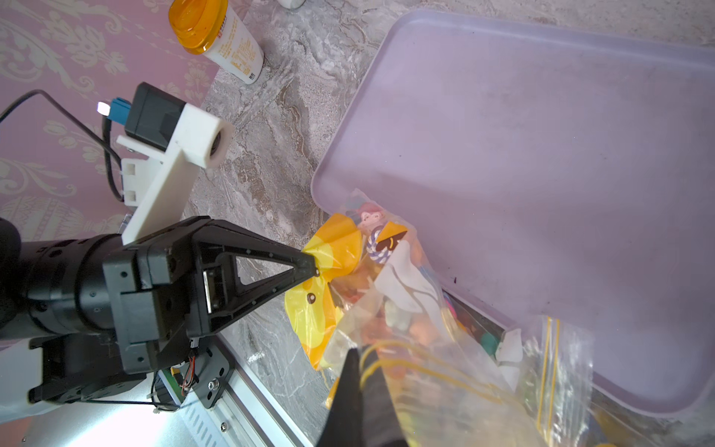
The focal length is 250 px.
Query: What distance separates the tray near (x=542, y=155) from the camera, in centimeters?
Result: 24.5 cm
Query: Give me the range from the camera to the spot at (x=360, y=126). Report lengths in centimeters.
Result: 33.1 cm
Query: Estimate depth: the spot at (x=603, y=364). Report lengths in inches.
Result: 7.9 in
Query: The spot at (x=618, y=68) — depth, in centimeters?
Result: 23.2 cm
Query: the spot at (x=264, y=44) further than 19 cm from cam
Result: yes
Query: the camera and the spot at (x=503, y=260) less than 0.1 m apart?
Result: no
